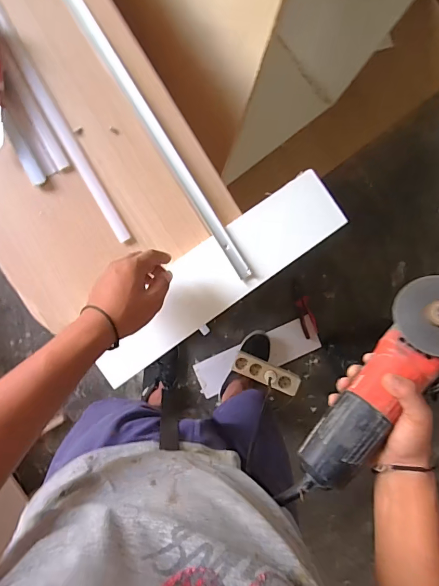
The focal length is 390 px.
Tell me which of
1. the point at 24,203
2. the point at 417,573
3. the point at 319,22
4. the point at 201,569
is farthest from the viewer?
the point at 319,22

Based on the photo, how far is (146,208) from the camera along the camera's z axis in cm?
55.0

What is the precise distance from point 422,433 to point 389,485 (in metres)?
0.07

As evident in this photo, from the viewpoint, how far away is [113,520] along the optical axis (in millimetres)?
271

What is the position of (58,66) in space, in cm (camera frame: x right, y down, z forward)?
(-22.8, -32.1, 54.9)

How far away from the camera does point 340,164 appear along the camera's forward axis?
4.611 ft

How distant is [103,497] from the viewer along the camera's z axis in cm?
32.6

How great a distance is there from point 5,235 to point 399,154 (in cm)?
132.5

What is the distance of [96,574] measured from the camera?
0.21 meters

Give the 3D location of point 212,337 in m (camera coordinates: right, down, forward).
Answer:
(-0.022, 0.147, 1.284)

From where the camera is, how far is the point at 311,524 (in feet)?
4.36

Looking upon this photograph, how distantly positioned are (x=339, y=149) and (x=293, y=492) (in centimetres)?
125.4

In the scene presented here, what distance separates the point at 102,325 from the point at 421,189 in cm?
138.8

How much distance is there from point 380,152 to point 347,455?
1.27 metres

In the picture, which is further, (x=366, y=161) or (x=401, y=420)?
(x=366, y=161)

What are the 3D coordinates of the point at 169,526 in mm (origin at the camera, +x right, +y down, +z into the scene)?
(-34, 162, 267)

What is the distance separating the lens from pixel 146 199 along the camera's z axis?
1.808ft

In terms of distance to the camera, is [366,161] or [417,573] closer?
[417,573]

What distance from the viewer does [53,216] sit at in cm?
53.6

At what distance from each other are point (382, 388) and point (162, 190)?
1.247 ft

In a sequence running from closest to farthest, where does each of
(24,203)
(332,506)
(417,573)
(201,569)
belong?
1. (201,569)
2. (417,573)
3. (24,203)
4. (332,506)

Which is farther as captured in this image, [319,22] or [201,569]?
[319,22]

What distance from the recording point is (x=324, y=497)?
52.38 inches
